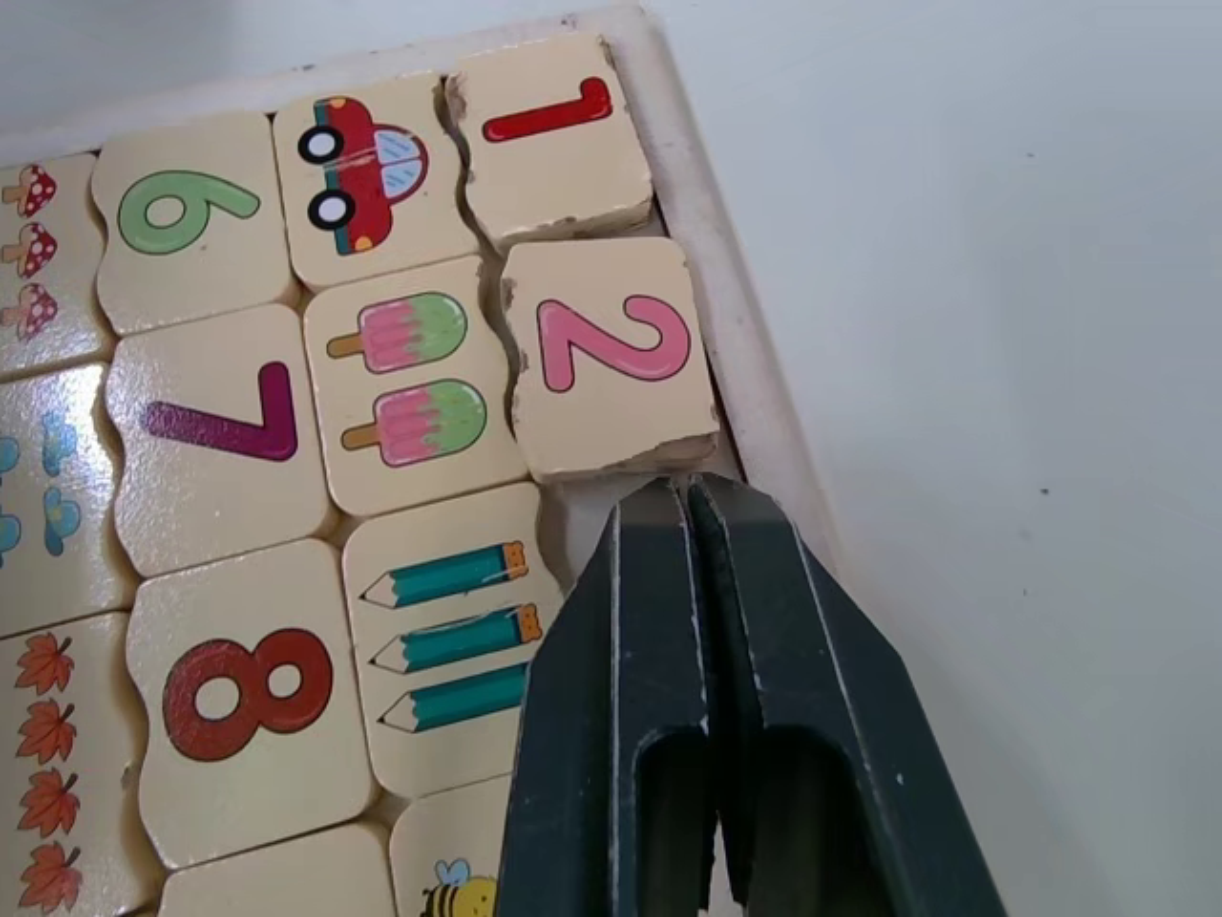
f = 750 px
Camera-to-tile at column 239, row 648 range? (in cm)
I'd estimate 9.6 cm.
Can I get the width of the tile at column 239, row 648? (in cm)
Looks like 2.6 cm.
